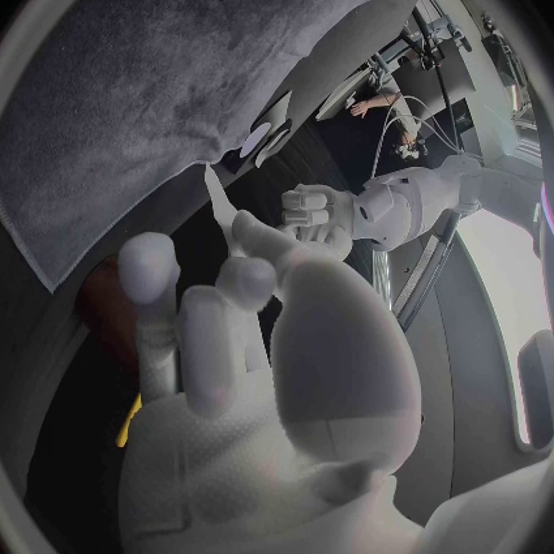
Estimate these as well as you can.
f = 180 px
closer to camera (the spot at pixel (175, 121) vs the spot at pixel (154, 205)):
The spot at pixel (175, 121).
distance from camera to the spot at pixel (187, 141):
15.0 cm.
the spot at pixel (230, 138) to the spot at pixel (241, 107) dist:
5.3 cm.
